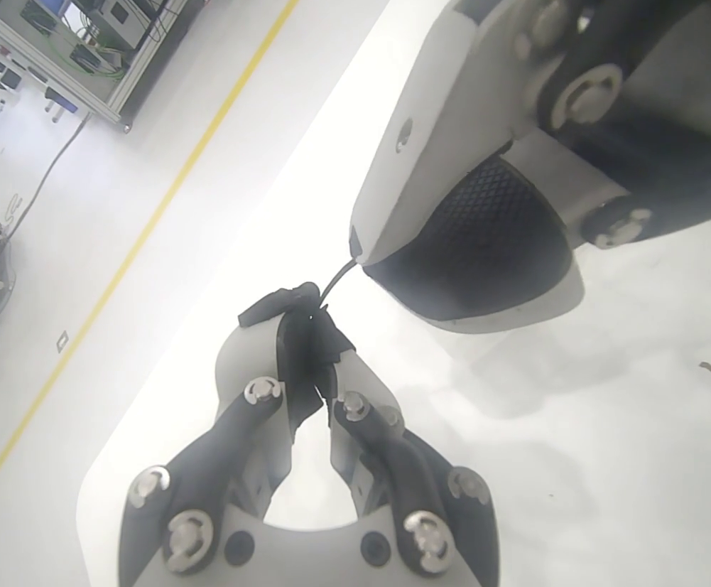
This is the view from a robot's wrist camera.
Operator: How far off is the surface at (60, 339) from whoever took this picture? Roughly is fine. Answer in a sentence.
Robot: The surface at (60, 339) is at a depth of 1.9 m.
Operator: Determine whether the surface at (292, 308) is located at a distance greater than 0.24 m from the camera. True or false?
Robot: false
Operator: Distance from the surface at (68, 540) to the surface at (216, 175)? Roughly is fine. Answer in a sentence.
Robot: The distance of the surface at (216, 175) from the surface at (68, 540) is about 1.9 m.
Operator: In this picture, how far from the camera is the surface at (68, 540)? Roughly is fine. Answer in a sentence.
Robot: The distance from the camera to the surface at (68, 540) is 1.2 m.
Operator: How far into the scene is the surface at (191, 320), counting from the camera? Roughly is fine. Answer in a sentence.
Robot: The camera is separated from the surface at (191, 320) by 0.4 m.
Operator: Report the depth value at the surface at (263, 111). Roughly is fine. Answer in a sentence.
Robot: Relative to the camera, the surface at (263, 111) sits at a depth of 1.7 m.
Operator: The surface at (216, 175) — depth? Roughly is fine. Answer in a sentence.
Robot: The surface at (216, 175) sits 1.7 m from the camera.
